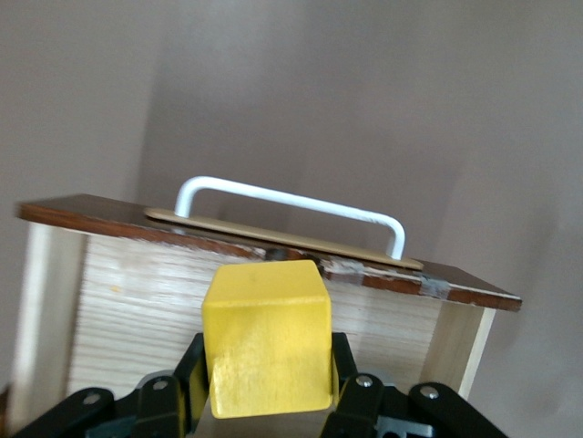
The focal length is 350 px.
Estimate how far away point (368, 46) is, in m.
0.371
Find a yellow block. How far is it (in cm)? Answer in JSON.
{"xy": [265, 340], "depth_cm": 13.1}
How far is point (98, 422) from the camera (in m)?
0.101
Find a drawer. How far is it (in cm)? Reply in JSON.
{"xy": [138, 292], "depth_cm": 27.6}
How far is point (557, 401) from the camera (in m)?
0.507
